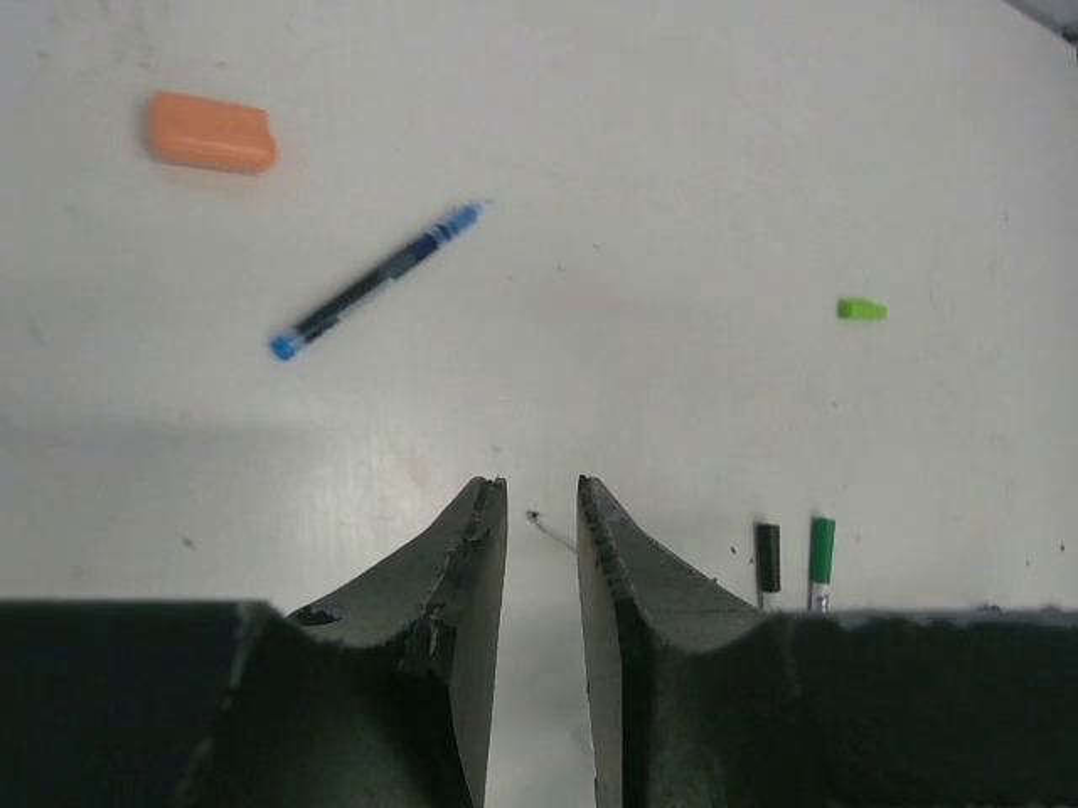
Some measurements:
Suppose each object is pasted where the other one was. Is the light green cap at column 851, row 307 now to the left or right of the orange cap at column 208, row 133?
left
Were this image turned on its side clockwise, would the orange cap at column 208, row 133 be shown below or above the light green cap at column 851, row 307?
above
